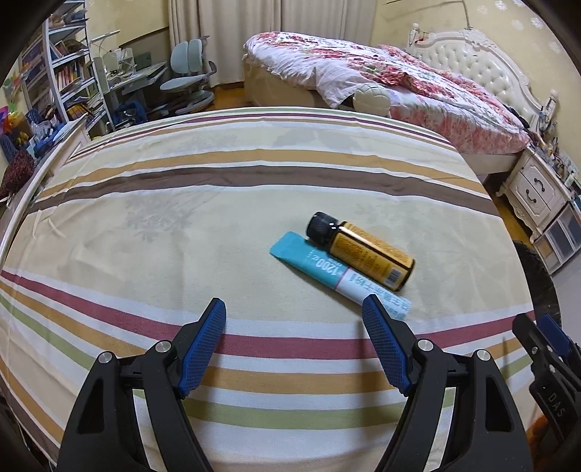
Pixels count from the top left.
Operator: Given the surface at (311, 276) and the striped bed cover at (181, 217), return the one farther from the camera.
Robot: The striped bed cover at (181, 217).
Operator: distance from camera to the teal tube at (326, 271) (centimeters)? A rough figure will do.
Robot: 13 cm.
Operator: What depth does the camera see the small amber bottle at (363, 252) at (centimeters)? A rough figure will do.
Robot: 13 cm.
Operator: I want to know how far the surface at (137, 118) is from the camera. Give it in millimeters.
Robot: 1236 mm.
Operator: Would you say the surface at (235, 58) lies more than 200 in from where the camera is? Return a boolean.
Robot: False
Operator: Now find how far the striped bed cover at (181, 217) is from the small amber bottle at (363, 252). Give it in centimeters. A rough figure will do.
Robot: 14 cm.
